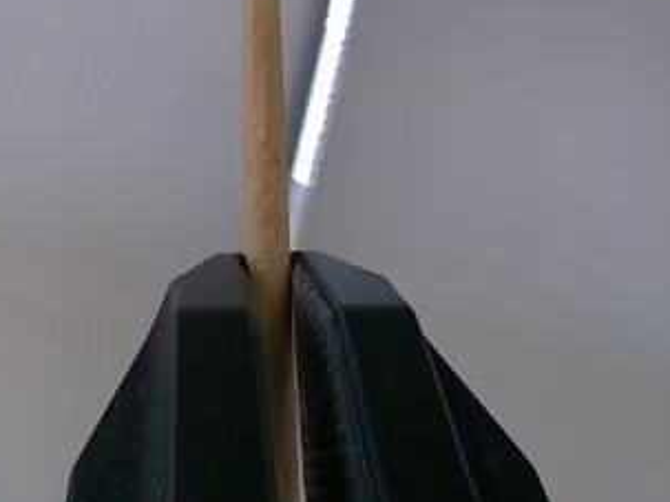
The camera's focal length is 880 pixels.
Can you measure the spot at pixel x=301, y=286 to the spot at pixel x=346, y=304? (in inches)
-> 0.4 in
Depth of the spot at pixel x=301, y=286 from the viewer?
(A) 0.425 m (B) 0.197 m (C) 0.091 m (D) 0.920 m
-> (C) 0.091 m
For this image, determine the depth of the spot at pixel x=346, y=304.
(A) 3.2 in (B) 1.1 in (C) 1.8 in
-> (A) 3.2 in
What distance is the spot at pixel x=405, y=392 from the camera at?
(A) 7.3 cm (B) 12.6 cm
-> (A) 7.3 cm
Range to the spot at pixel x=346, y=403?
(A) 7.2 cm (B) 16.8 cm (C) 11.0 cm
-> (A) 7.2 cm
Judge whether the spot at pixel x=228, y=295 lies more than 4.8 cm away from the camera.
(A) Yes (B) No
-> (A) Yes
